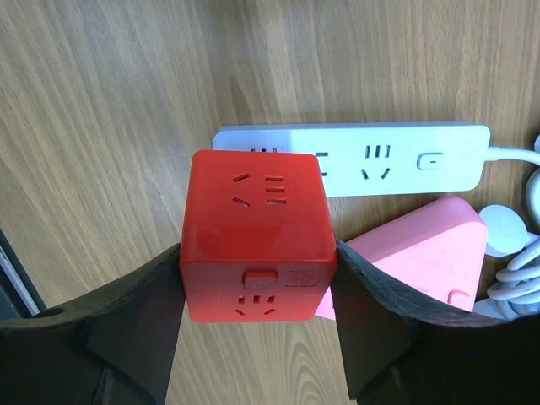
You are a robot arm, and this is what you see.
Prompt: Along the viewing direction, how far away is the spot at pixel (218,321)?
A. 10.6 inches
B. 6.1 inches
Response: B

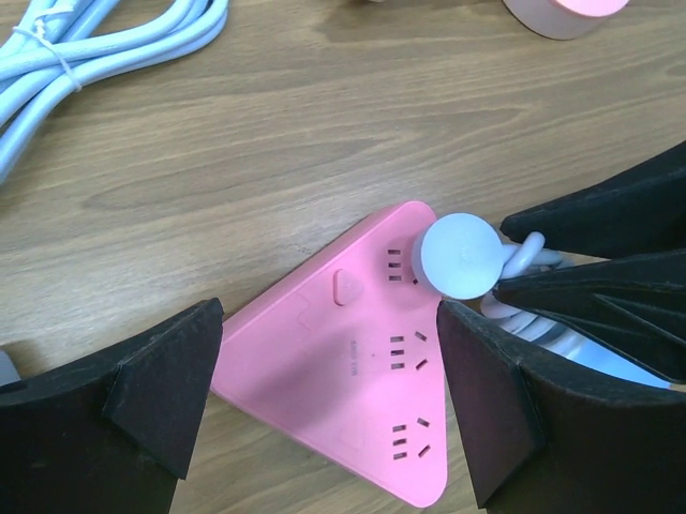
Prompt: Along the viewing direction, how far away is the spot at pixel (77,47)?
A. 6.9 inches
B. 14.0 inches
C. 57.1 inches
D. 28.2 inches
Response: A

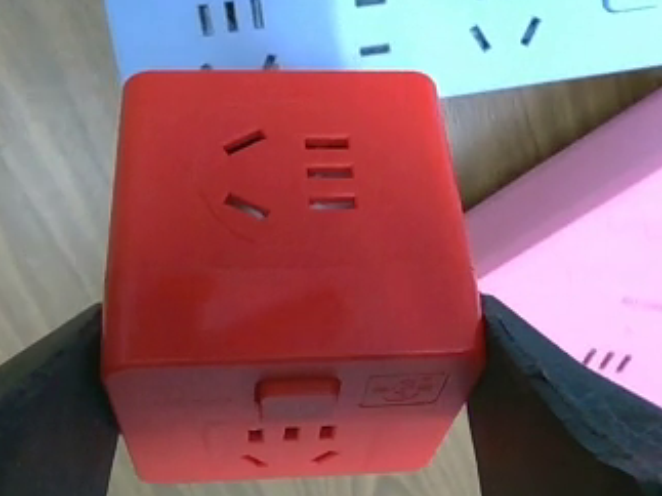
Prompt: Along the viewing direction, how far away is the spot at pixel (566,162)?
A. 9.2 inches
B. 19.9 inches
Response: A

